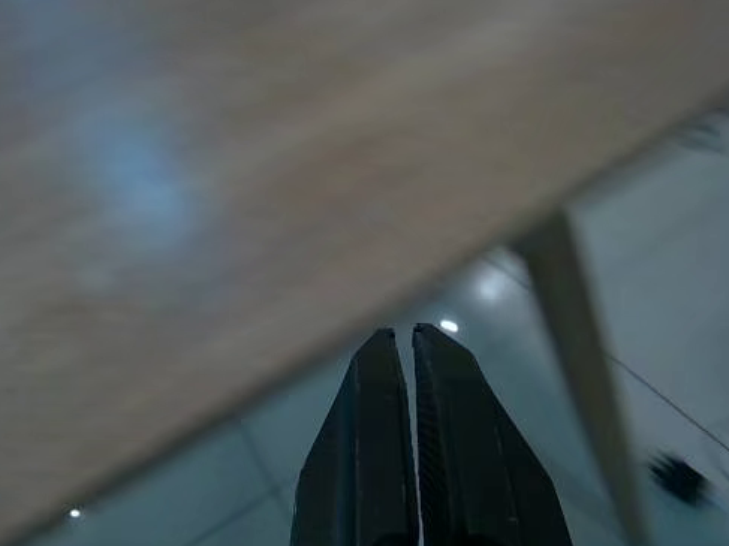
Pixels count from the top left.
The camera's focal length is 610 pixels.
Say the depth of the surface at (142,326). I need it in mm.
Close to 221 mm.
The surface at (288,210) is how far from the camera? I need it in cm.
The camera is 25.1 cm from the surface at (288,210).
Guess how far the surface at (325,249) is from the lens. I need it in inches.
9.2 in or so.
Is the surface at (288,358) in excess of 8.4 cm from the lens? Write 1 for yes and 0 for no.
1
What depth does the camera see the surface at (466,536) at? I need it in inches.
Somewhere near 2.7 in.
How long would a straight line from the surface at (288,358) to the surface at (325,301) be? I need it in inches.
Around 1.0 in, point to point.
